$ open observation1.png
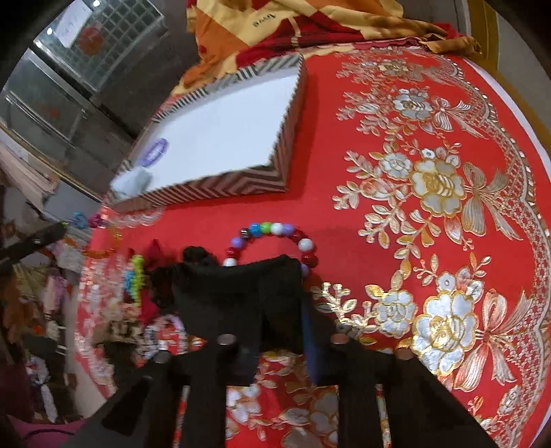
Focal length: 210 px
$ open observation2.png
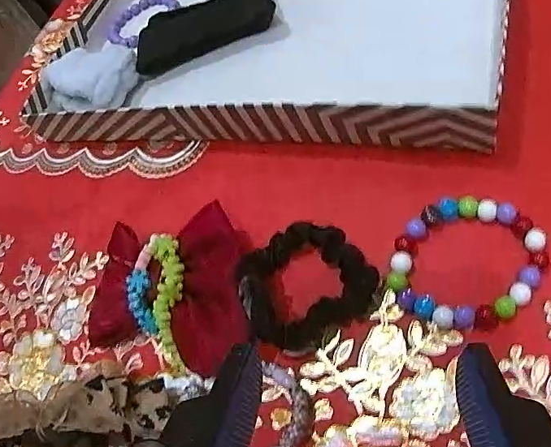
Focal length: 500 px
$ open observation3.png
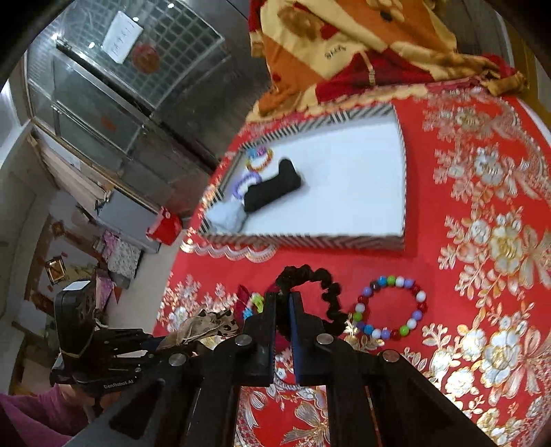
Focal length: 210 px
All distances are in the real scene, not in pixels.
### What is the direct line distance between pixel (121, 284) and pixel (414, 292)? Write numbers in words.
Three thousand nine hundred forty-four millimetres.

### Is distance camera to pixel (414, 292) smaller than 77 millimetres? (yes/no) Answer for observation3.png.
No.

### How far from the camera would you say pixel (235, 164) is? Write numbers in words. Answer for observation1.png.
Two hundred ten millimetres.

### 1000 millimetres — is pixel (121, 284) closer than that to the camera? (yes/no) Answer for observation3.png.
No.

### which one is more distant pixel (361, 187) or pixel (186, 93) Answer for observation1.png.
Pixel (186, 93).

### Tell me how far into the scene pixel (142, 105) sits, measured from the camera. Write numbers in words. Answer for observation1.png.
Seven hundred forty-eight millimetres.

